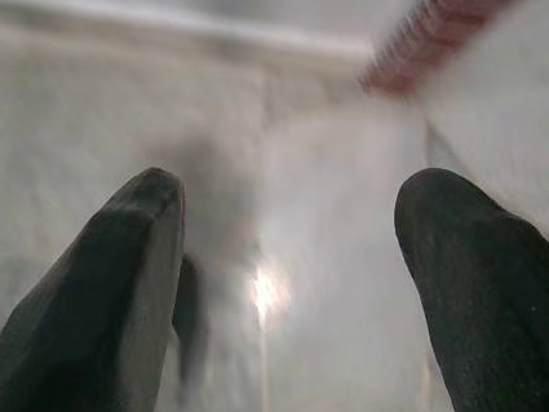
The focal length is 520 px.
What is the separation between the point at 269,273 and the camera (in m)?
0.663

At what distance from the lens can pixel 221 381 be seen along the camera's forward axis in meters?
0.648

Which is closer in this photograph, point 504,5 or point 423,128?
point 504,5

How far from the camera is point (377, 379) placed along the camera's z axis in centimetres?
66.2

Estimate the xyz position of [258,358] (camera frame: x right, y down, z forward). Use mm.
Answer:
(-20, 184, 653)

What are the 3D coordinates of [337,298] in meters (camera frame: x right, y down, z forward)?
(0.078, 0.114, 0.666)

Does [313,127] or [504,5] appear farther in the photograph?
[313,127]

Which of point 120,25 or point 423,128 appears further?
point 423,128

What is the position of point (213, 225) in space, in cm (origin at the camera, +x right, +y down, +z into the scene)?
(-7.7, 2.3, 66.3)

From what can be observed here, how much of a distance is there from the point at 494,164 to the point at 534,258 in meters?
0.678

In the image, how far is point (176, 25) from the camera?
590 mm

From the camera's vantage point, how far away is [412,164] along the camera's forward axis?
0.684 metres

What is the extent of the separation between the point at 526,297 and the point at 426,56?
0.518m

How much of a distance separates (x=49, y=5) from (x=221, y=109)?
0.240 metres

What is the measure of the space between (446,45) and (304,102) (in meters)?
0.216

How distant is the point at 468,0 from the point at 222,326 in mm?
449

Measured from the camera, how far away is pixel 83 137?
66.0cm

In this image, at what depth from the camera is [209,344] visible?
0.651 metres

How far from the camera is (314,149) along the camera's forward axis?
67.8 centimetres

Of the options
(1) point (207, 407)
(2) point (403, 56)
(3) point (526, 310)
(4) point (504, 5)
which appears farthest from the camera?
(1) point (207, 407)

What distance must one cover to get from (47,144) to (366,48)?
1.365 ft

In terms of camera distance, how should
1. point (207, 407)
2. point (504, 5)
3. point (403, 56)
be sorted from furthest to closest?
point (207, 407), point (403, 56), point (504, 5)

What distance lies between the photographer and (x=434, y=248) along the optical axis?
0.089 meters
